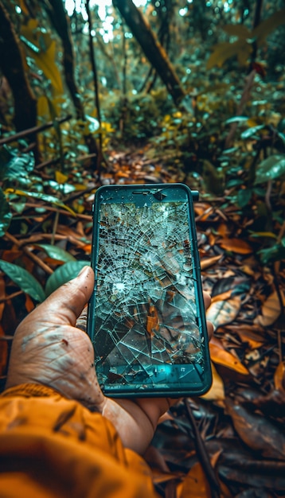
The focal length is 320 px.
In real life, the smartphone is about 0.14 m long.
In reality, the smartphone is 0.07 m wide.
Seen from the camera, the smartphone lies at a depth of 0.22 m.
